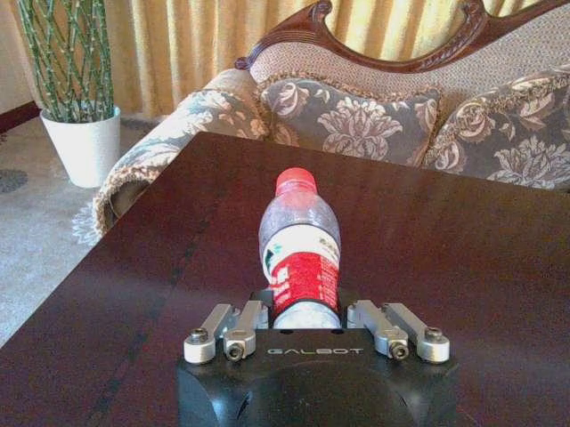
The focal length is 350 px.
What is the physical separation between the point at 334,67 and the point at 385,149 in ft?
1.341

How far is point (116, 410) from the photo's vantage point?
0.620ft

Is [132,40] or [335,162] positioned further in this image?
[132,40]

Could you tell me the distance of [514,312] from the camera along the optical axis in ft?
0.893

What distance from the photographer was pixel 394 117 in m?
1.313

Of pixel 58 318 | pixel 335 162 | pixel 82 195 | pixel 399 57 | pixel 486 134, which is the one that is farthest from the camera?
pixel 399 57

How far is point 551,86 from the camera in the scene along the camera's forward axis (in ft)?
3.918

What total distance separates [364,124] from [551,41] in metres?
0.751

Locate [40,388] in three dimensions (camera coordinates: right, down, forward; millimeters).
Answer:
(-138, 95, 194)

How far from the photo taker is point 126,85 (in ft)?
7.106

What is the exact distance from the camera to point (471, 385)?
221mm

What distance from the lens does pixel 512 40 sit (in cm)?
133.2

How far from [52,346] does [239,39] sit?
6.766 ft

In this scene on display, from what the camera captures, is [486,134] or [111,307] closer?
[111,307]

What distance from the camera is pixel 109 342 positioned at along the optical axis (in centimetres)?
21.9

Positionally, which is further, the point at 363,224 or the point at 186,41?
the point at 186,41

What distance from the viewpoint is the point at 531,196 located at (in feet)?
1.386

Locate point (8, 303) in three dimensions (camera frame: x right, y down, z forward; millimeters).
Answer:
(-932, 288, 1160)

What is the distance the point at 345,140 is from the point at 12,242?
1373mm

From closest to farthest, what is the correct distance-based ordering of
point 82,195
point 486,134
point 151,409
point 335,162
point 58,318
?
point 151,409, point 58,318, point 335,162, point 486,134, point 82,195

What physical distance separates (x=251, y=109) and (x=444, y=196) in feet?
3.197

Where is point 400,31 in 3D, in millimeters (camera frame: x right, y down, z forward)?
(602, -991, 1843)

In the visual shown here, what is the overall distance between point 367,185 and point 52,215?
1.601m
